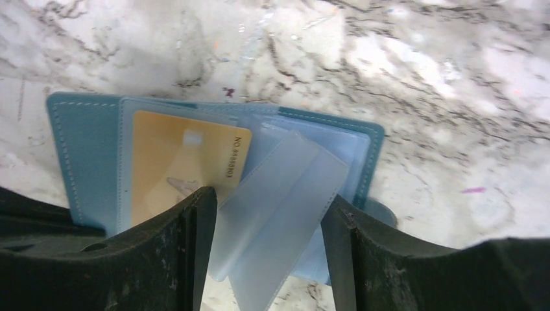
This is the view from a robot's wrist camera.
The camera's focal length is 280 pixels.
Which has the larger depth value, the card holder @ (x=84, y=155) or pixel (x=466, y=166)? pixel (x=466, y=166)
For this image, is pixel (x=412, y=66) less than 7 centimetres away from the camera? nope
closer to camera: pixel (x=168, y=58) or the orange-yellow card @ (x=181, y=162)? the orange-yellow card @ (x=181, y=162)
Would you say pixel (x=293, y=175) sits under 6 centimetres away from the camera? nope
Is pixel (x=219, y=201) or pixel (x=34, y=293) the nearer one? pixel (x=34, y=293)
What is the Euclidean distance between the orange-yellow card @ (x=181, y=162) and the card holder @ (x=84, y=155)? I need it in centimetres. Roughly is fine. 4 centimetres
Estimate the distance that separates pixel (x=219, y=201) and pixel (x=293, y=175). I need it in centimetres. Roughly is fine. 4 centimetres
